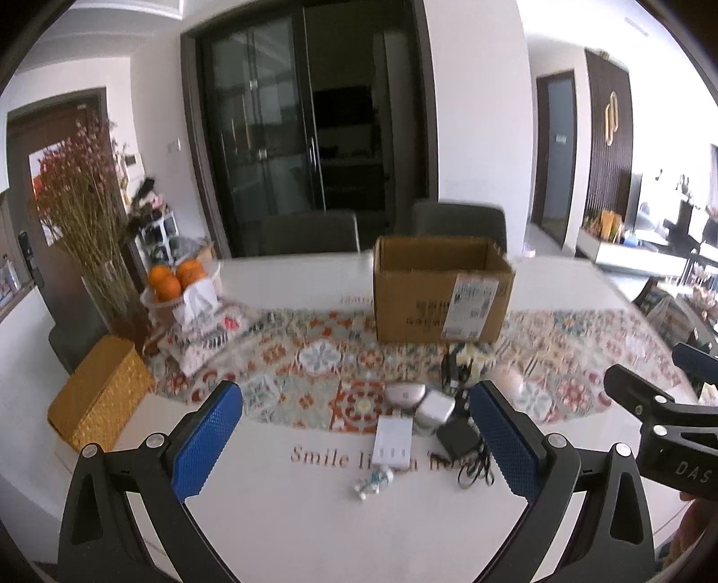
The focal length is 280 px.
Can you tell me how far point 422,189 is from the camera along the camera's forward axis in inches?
64.68

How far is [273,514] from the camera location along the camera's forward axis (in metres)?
0.26

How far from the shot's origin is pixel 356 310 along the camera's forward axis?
612 millimetres

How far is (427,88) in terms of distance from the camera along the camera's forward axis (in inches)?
43.93

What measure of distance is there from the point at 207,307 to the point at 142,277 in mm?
1818

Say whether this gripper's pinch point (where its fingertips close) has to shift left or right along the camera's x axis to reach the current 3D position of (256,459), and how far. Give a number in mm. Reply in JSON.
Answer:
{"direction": "left", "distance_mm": 143}

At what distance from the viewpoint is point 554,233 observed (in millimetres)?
2813

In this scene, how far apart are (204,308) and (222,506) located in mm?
392

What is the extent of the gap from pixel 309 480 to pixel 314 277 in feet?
1.79

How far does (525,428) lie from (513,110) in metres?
1.75

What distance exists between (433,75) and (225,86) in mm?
1315

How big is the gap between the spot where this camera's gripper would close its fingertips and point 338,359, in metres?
0.37

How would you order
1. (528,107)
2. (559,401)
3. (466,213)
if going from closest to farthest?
(559,401) → (466,213) → (528,107)

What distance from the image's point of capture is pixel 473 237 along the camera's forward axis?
0.93m

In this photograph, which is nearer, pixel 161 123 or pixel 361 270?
pixel 361 270

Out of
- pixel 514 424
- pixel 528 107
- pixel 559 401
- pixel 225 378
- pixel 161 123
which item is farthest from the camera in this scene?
pixel 161 123

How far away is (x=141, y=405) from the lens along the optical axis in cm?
40.3

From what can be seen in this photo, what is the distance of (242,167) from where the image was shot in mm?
1607

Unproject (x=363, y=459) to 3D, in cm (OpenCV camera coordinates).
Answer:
(1.0, 20.8, 33.0)

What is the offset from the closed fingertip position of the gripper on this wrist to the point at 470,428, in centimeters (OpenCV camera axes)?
(15.4, 13.0, 18.9)

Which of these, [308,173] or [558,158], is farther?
[558,158]

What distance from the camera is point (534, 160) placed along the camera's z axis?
277.1cm

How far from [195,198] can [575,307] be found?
7.129ft

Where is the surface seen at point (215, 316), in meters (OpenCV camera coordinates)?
(-0.293, 0.025, 0.522)

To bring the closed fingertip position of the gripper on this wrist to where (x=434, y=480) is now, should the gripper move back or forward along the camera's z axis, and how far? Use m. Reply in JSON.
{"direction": "forward", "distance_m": 0.161}

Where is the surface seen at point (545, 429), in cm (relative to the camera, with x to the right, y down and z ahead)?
(28.7, 18.9, 31.5)

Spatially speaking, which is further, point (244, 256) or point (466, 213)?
point (244, 256)
